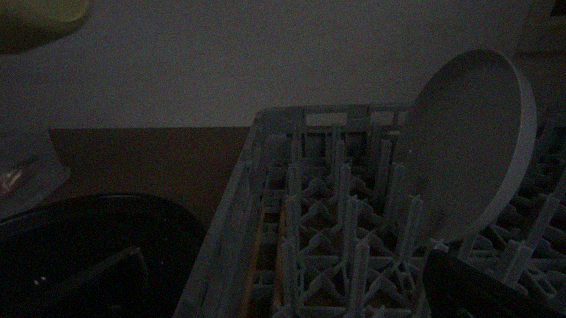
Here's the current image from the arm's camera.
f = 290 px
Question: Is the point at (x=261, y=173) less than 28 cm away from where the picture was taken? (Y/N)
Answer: N

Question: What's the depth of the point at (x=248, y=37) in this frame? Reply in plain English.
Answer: The depth of the point at (x=248, y=37) is 56.1 cm.

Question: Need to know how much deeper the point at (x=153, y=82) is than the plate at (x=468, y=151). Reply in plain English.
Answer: The depth of the point at (x=153, y=82) exceeds that of the plate at (x=468, y=151) by 36.4 cm.

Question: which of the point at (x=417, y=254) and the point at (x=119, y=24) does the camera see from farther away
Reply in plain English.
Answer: Of the two, the point at (x=417, y=254) and the point at (x=119, y=24), the farther is the point at (x=119, y=24).

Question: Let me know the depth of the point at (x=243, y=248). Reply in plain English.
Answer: The range from the camera to the point at (x=243, y=248) is 27.2 cm.

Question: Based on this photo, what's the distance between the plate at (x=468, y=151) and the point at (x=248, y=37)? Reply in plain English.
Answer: Measured in 3D, the distance from the plate at (x=468, y=151) to the point at (x=248, y=37) is 44.3 cm.

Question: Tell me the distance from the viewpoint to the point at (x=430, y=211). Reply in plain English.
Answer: Measured from the camera, the point at (x=430, y=211) is 29.7 cm away.

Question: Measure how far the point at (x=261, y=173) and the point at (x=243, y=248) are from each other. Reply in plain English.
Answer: The estimated distance from the point at (x=243, y=248) to the point at (x=261, y=173) is 13.4 cm.

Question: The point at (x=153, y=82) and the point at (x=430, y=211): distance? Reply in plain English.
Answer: A string stretched from the point at (x=153, y=82) to the point at (x=430, y=211) would measure 59.0 cm.

